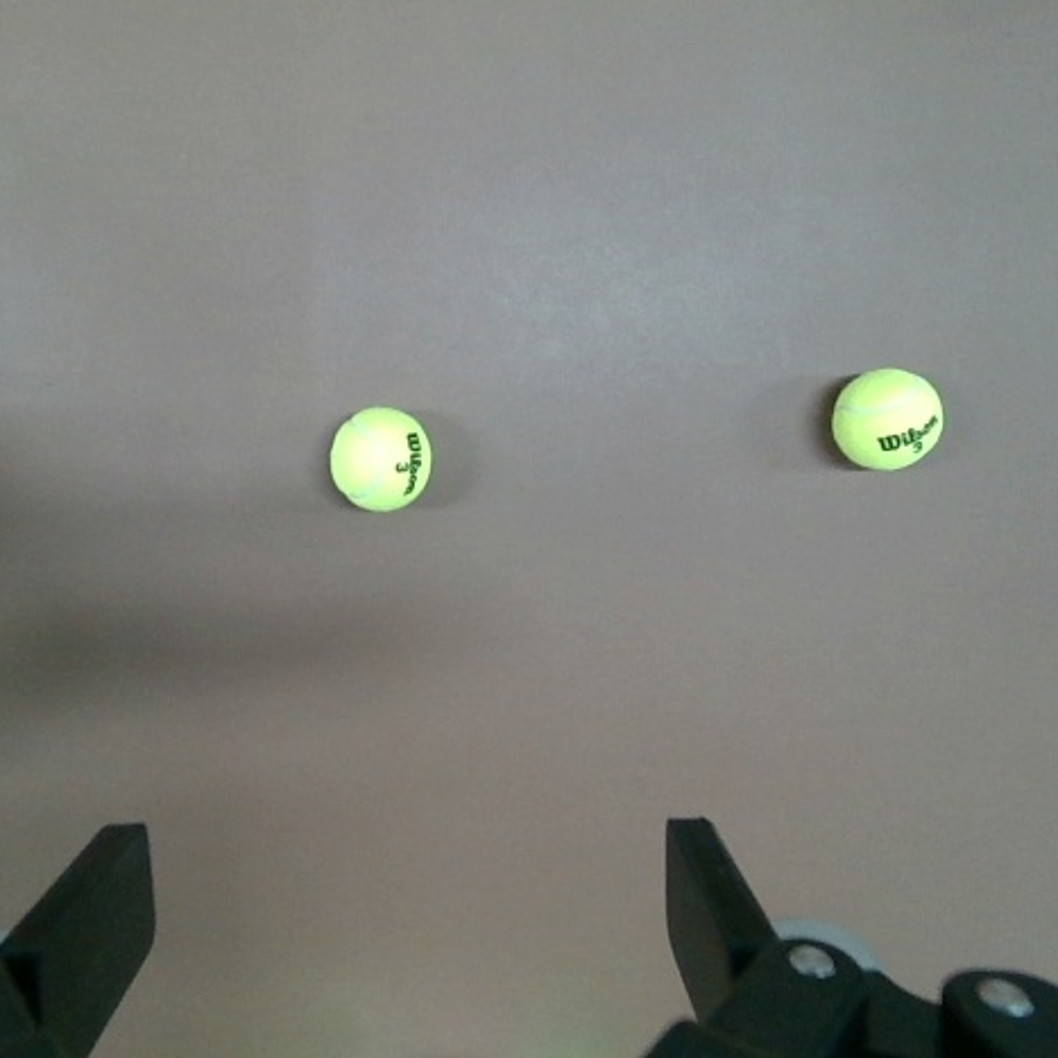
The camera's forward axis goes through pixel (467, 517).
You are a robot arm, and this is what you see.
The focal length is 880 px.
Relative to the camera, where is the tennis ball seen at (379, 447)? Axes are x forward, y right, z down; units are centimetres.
[55.7, -5.6, -4.5]
